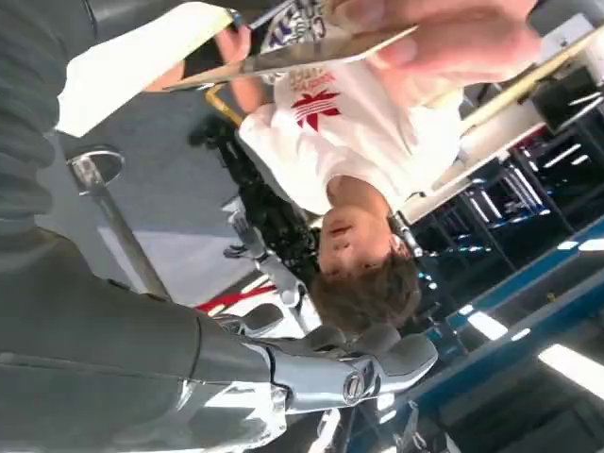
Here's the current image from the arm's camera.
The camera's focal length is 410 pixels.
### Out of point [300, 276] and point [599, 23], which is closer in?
point [300, 276]

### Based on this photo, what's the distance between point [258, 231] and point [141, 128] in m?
approx. 0.8 m

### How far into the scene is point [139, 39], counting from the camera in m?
approx. 0.5 m

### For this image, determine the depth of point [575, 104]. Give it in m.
approx. 2.7 m

